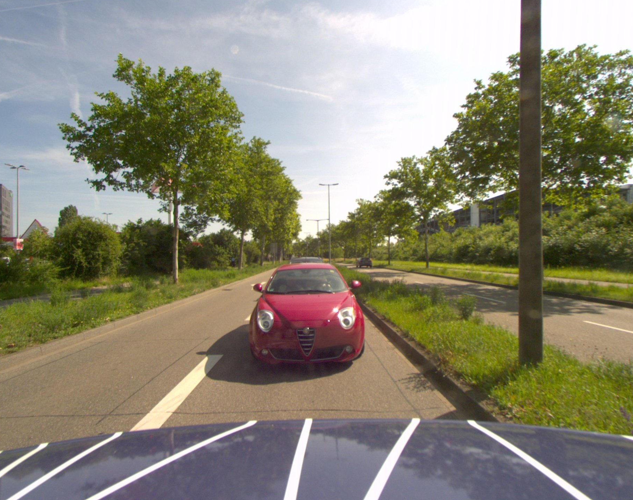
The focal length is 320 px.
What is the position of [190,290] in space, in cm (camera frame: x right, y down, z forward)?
(-550, 178, 1360)

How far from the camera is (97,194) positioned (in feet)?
44.9

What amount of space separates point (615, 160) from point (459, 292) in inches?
298

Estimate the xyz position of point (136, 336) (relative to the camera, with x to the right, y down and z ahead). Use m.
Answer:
(-4.13, 1.97, 7.09)

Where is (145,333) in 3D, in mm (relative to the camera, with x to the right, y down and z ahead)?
(-4049, 1978, 7311)

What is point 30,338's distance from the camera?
6037mm

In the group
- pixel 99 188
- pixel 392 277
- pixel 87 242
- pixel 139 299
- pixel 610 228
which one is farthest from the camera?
pixel 610 228

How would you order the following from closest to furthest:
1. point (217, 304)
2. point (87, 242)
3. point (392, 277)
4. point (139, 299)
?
point (139, 299) → point (217, 304) → point (87, 242) → point (392, 277)

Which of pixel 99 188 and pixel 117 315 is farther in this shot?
pixel 99 188

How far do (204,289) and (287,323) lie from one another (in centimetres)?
1096

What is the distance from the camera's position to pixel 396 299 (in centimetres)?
917

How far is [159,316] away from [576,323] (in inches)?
445

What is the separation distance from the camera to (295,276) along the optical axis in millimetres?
5776

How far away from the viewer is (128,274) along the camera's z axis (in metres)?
23.8

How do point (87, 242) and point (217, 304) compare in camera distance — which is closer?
point (217, 304)

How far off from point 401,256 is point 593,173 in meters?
66.5

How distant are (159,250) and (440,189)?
26.4m

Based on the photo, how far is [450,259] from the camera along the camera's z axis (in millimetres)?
50858

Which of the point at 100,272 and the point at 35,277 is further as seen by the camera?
the point at 100,272

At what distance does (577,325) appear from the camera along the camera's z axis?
7.87m

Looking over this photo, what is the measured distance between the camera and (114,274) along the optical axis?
1978 cm

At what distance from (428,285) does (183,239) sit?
2309 centimetres

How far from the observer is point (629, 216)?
1104 inches
